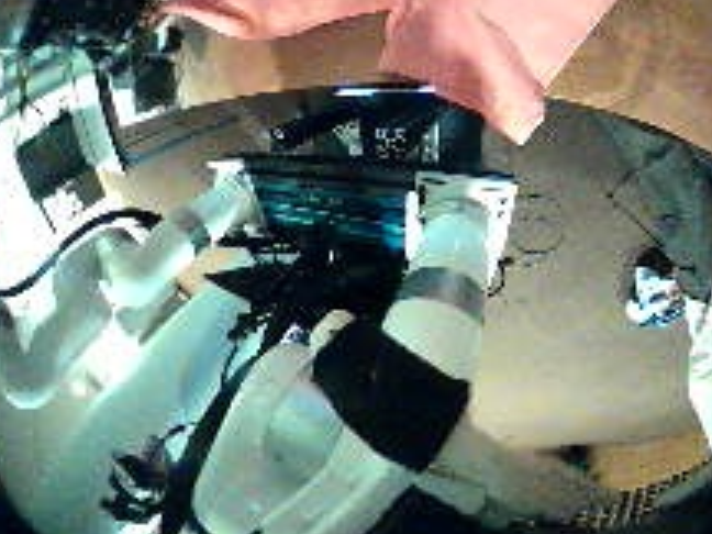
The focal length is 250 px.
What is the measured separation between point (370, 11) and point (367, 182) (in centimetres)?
23.0

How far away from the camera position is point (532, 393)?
180.2 cm

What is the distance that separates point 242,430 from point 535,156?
1092 millimetres

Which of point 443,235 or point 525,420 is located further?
point 525,420

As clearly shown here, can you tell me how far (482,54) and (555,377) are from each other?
2.254 meters

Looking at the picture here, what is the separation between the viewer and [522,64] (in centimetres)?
13.5

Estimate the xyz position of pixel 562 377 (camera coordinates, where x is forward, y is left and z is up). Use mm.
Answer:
(1499, -1540, -930)

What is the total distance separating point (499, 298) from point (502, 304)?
58 mm

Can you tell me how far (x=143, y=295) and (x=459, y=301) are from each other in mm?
462

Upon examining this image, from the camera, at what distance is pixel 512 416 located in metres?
2.271

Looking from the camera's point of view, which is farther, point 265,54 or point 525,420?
point 525,420

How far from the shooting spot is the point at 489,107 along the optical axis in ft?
0.527

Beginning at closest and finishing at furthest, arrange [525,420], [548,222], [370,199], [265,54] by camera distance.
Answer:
[265,54], [370,199], [548,222], [525,420]

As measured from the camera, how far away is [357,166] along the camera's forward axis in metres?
0.346

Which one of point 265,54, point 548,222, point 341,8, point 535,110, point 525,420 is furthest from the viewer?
point 525,420

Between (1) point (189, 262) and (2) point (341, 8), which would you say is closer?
(2) point (341, 8)

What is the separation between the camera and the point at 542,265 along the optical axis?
3.382 ft

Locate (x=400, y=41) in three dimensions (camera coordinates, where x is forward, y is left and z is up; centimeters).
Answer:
(16.1, -3.9, 19.8)

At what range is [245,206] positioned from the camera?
493mm

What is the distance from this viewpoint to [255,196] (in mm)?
490

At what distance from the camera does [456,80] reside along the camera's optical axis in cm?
16.9

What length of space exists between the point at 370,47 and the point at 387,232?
0.900ft

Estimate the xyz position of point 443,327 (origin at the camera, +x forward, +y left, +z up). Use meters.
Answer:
(0.190, -0.068, -0.050)
